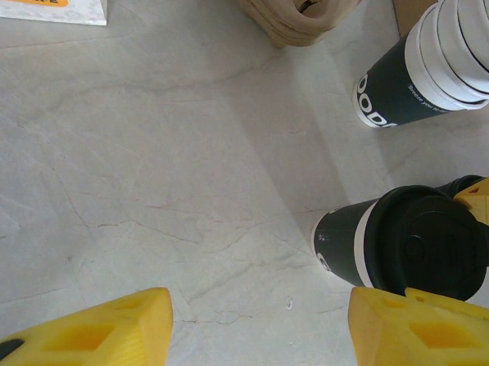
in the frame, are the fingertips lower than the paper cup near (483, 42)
Yes.
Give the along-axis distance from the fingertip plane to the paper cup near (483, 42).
14.9 centimeters.
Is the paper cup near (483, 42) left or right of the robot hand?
Right.
